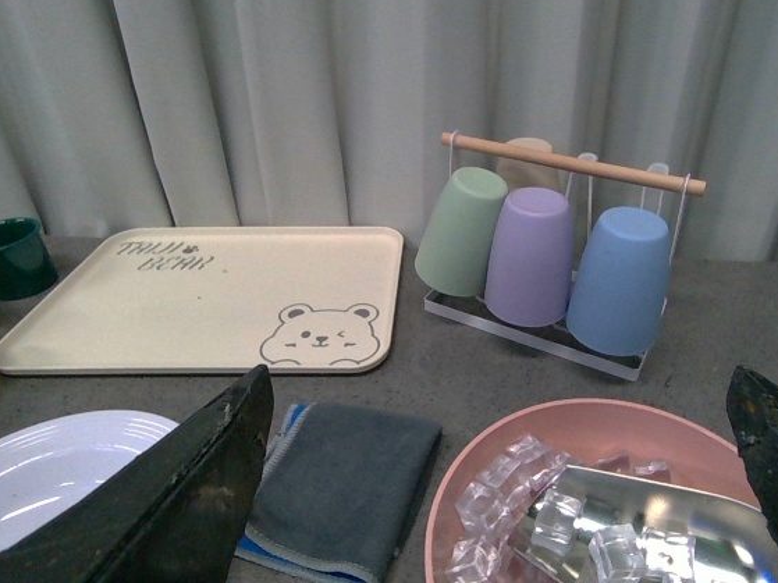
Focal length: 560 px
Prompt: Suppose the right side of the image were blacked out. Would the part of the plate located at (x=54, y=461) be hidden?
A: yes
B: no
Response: B

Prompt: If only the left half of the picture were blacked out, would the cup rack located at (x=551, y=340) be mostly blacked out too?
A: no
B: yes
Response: A

